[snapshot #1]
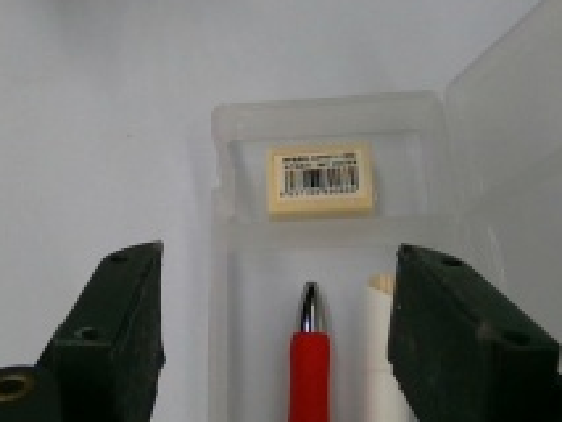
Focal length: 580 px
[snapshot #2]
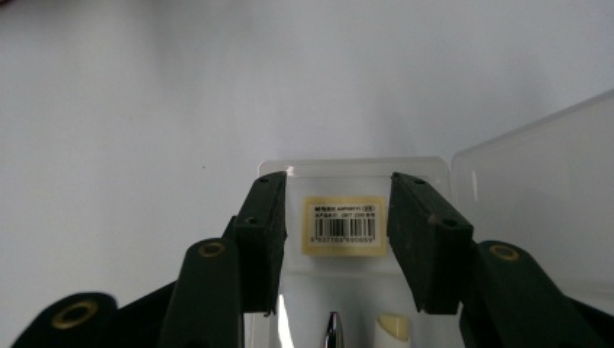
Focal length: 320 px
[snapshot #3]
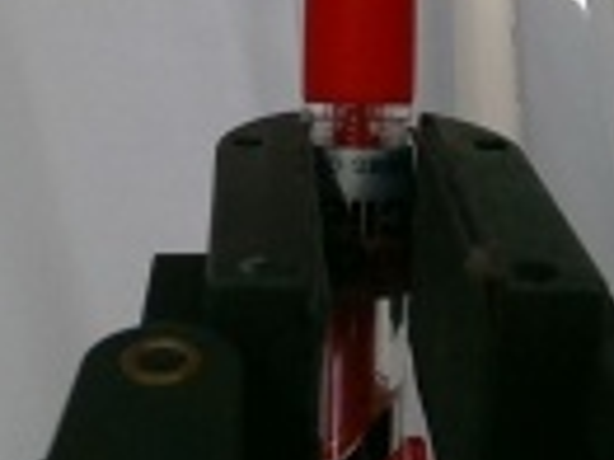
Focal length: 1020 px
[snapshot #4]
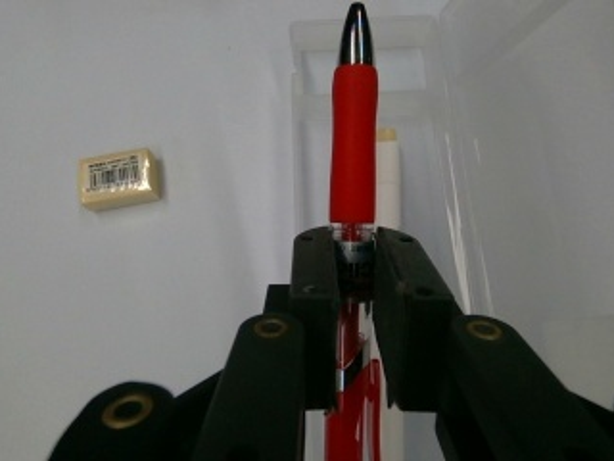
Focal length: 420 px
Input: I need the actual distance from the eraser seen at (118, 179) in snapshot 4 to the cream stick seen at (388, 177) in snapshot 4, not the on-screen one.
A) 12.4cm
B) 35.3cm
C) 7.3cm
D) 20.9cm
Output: A
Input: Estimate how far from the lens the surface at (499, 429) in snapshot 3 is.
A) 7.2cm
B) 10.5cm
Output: A
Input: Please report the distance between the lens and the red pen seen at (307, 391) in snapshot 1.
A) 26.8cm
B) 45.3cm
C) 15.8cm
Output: C
